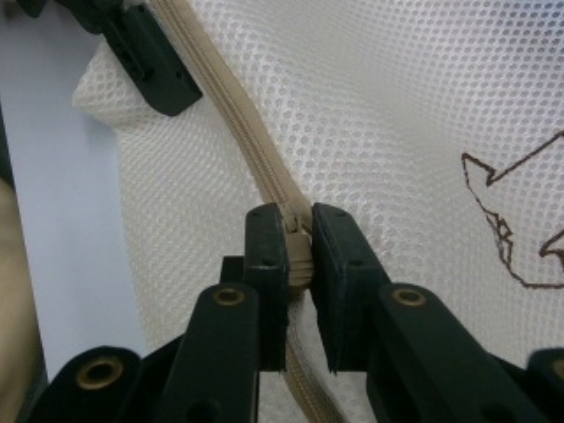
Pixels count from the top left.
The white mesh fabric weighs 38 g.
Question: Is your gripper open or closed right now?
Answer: Closed, on the zipper's slider

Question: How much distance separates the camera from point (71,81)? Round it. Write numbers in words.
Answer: Seven inches

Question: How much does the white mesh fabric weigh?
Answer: 38 g

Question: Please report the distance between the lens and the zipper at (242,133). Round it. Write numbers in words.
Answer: Five inches

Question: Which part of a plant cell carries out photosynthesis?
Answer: The chloroplast

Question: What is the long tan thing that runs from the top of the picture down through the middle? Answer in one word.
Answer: Zipper

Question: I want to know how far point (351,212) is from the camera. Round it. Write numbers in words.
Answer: Four inches

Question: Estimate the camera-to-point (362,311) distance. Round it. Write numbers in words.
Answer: Three inches

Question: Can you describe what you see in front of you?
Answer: A piece of white mesh fabric with a tan zipper running down it fills most of my view, and there is a brown stitched outline on the right. My dark gripper fingers are around the zipper's slider. Another dark mechanical part shows at the top left, with a plain pale surface along the left side.

